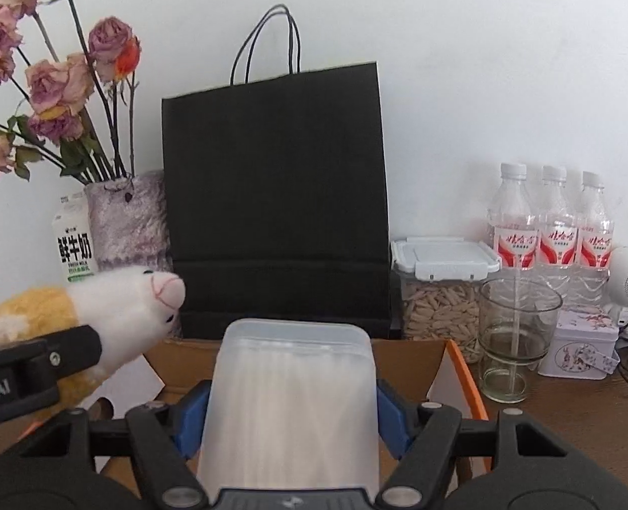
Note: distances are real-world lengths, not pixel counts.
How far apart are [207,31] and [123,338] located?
0.467 metres

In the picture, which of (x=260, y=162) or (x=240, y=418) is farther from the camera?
(x=260, y=162)

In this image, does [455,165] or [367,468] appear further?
[455,165]

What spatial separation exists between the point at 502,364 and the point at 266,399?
0.960 ft

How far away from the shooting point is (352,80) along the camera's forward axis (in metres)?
0.331

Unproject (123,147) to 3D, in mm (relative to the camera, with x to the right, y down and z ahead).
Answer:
(-242, -145, 426)

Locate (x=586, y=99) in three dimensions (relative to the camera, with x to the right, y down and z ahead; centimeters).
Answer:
(37.0, -22.4, 37.8)

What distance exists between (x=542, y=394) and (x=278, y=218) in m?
0.340

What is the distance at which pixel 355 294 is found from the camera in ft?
1.276

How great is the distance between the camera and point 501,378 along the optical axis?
1.054 ft

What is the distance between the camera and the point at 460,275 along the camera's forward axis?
35.8 centimetres

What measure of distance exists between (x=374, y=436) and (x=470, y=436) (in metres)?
0.035

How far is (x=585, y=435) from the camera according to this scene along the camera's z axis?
0.821 feet

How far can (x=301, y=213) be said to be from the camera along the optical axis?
382mm

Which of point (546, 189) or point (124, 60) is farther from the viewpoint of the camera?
point (546, 189)

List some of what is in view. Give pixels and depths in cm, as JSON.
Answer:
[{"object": "black paper bag", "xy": [277, 187], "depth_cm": 38.2}, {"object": "open cardboard box", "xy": [458, 368], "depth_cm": 27.4}]

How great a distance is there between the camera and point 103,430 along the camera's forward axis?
0.075 metres

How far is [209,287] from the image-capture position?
0.426m
